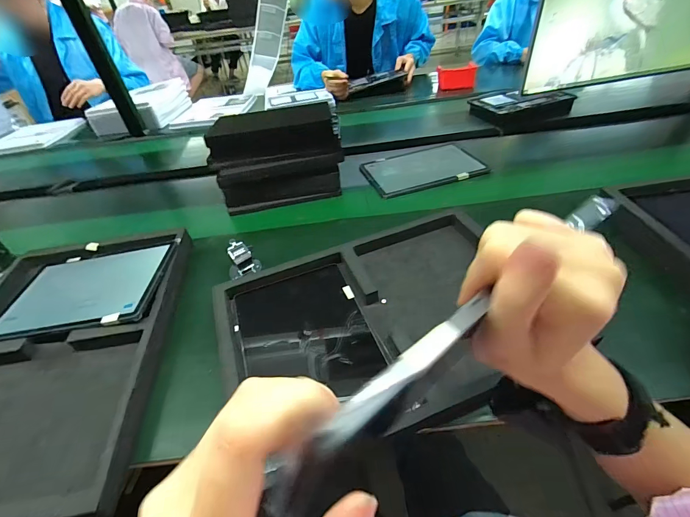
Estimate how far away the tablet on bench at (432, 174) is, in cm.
79.7
